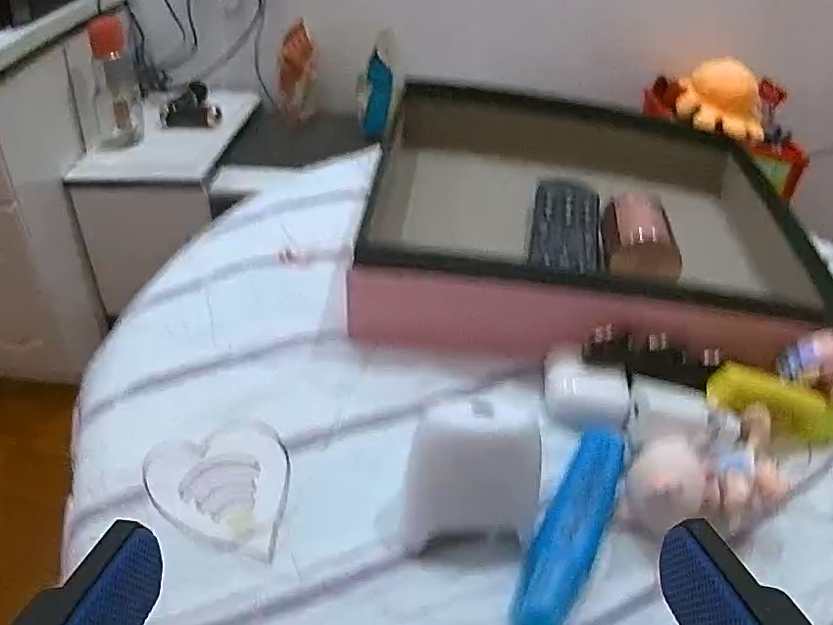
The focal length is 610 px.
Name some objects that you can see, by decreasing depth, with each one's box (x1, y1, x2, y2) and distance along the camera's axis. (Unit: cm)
- orange octopus plush: [674, 58, 764, 142], 97.1 cm
- black remote control: [527, 179, 602, 273], 36.0 cm
- black remote control: [582, 325, 725, 391], 28.1 cm
- small doll figurine: [710, 405, 785, 525], 22.2 cm

